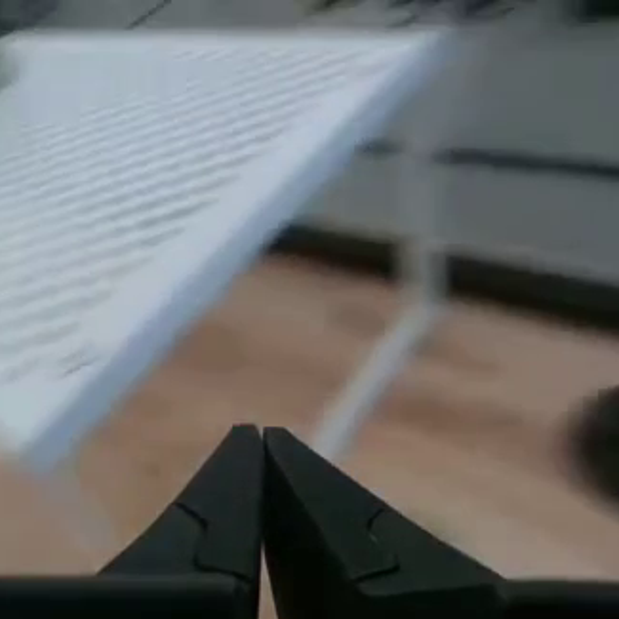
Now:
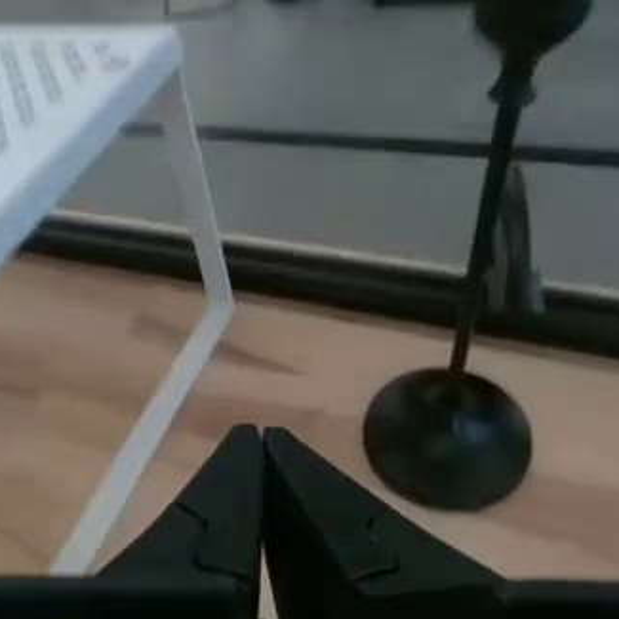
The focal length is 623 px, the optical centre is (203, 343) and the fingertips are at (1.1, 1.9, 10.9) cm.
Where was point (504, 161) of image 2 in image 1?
out of view
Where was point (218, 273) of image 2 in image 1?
[437, 271]
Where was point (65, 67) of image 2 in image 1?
[323, 72]
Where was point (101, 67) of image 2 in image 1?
[353, 72]
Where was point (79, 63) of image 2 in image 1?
[335, 69]
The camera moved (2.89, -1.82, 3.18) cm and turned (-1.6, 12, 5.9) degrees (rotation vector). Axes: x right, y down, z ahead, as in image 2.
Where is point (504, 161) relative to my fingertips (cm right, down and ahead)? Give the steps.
In image 1: out of view, so can't triangulate
Estimated depth ≈ 17.3 cm
Right of the camera = (x − centre x) × depth ÷ focal length = (504 − 203) × 17.3 ÷ 623 = 8.4 cm
Down from the camera = (y − centre y) × depth ÷ focal length = (161 − 343) × 17.3 ÷ 623 = -5.1 cm
Offset = (right, down, depth) − fingertips = (8.4, -5.1, 17.3) − (1.1, 1.9, 10.9) = (7.3, -7.0, 6.4) cm
If I closed now, would that point be between the fingertips? no
